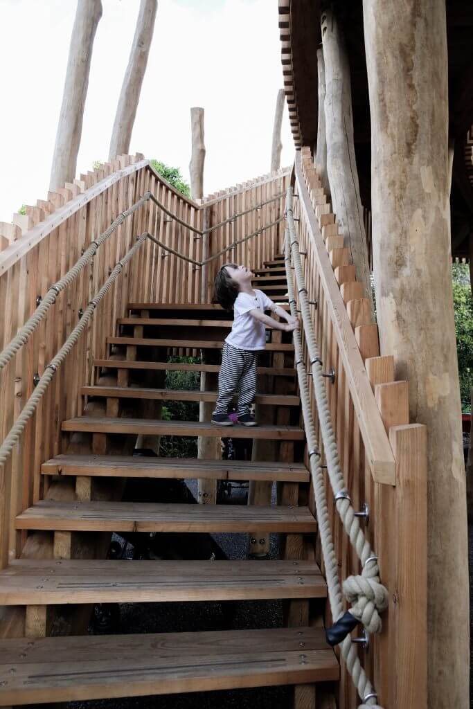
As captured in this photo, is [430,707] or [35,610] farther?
[35,610]

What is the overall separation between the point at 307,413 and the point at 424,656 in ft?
3.50

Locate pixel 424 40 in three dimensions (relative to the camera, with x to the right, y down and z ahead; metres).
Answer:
(0.65, -1.09, 1.67)

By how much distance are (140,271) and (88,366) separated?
1.69 metres

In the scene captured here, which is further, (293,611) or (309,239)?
(309,239)

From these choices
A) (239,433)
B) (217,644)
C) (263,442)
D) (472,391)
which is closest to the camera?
(217,644)

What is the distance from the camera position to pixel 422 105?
1661 millimetres

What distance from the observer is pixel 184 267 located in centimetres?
641

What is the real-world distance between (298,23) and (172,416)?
10.8 m

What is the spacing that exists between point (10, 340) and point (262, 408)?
2.44 m

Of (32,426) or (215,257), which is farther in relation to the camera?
(215,257)

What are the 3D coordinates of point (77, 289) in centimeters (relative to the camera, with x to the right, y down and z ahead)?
(-102, -42, 307)

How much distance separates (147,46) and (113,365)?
6.00m

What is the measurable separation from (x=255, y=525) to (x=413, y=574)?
113 cm

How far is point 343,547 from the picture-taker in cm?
177

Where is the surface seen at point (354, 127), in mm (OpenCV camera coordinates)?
(1236, -2374, 5023)

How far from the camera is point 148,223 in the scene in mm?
5035

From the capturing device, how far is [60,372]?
279 centimetres

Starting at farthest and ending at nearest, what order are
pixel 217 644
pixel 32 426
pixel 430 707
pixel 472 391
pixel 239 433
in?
1. pixel 472 391
2. pixel 239 433
3. pixel 32 426
4. pixel 217 644
5. pixel 430 707

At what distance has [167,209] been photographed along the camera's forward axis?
579cm

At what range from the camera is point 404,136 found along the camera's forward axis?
1.67m

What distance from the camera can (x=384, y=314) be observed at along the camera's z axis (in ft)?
5.46

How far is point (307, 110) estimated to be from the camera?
5082mm
